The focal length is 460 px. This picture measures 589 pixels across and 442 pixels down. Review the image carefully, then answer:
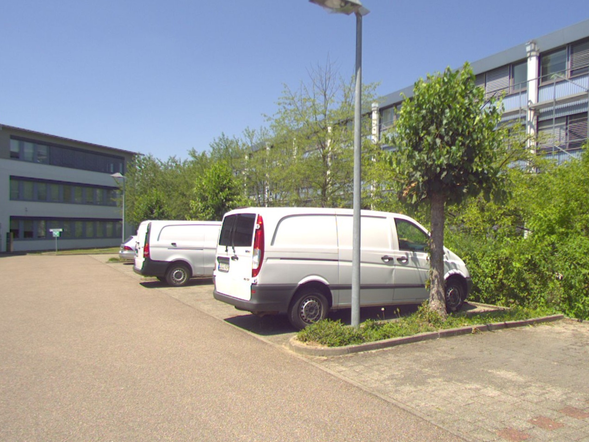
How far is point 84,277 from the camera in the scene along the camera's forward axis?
17.8m

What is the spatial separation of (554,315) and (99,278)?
14.7 meters

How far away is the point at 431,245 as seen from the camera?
8.32 metres

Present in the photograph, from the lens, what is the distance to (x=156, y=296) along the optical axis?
11.5 metres

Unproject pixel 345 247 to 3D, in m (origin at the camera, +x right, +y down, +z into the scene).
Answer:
(0.83, 0.41, 7.36)

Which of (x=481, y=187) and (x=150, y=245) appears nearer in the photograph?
(x=481, y=187)

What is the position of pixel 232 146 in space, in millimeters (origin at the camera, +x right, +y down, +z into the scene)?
(-4921, -5811, 37740)

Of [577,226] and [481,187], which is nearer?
[481,187]

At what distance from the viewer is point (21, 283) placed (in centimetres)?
1557

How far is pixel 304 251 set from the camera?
6.96 metres

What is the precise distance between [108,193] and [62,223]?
6.13 m

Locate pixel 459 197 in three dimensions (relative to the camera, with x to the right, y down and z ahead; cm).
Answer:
(248, -34, 676)

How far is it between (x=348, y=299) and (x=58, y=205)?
4239cm

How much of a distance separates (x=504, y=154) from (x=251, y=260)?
393cm

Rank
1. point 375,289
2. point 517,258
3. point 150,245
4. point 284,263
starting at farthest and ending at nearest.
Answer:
point 150,245, point 517,258, point 375,289, point 284,263

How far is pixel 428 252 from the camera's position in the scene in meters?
8.24

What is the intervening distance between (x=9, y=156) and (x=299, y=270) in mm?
40222

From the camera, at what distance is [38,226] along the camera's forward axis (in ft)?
138

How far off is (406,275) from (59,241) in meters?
42.4

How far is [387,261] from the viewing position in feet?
25.4

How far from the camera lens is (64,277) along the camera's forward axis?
17573 millimetres

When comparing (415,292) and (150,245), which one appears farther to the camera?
(150,245)

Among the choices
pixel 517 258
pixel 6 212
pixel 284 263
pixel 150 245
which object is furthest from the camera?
pixel 6 212
